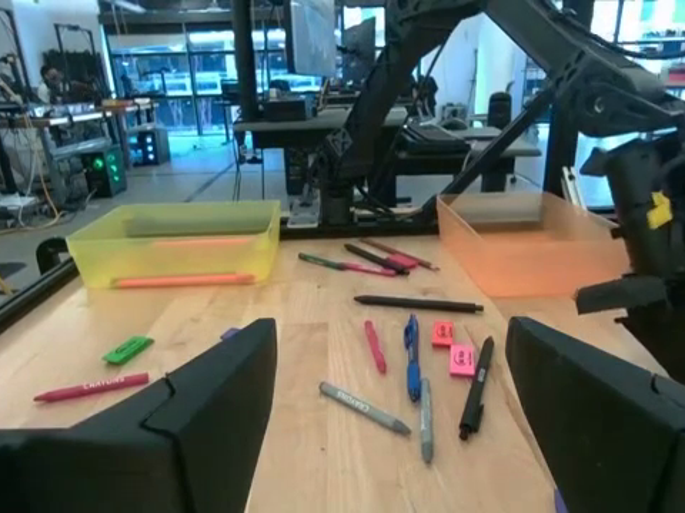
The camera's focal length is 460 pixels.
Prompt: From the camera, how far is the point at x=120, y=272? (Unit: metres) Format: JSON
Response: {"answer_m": 0.590}

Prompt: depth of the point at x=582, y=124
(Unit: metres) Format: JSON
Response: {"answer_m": 0.388}

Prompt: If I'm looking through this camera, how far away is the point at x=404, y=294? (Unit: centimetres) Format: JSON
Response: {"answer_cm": 55.2}

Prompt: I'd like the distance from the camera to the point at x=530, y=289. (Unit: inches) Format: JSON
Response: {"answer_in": 20.9}

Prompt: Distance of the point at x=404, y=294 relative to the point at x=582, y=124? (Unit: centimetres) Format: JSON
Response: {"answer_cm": 26.3}

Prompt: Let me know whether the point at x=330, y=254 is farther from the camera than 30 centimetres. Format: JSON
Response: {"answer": true}

